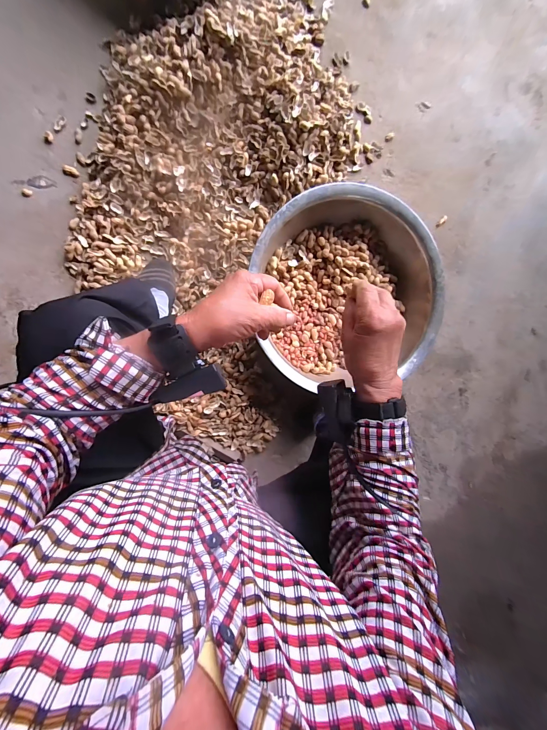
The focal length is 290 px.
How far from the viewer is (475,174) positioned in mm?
797

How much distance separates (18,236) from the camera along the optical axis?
0.646m

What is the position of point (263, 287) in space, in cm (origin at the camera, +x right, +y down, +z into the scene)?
(-1.0, -8.3, 30.8)

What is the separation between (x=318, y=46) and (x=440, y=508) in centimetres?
125.7

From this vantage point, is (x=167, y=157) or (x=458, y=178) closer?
(x=167, y=157)

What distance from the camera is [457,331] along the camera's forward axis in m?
0.846

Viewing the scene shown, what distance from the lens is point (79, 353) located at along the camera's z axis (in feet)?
0.843

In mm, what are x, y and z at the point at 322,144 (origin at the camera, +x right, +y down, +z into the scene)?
(116, -521, 680)

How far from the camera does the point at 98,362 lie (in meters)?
0.250

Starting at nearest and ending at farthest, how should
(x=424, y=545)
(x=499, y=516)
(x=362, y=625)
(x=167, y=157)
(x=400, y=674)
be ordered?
(x=400, y=674) < (x=362, y=625) < (x=424, y=545) < (x=167, y=157) < (x=499, y=516)

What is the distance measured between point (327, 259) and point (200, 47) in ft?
1.611

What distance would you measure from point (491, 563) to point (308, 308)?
0.938 m

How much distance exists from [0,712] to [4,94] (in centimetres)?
99.2

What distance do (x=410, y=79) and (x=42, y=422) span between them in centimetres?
107.6

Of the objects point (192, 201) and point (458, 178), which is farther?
point (458, 178)

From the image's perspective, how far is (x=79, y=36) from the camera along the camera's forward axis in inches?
26.03

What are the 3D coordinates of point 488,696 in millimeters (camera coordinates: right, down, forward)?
(647, 995, 862)

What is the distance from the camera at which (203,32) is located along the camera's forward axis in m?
0.571

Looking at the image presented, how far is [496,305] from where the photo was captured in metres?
0.843

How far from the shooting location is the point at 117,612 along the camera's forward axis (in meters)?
0.165

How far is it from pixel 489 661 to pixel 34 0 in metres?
2.084

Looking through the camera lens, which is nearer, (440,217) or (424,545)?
(424,545)

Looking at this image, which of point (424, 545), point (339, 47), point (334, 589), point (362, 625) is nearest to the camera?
point (362, 625)
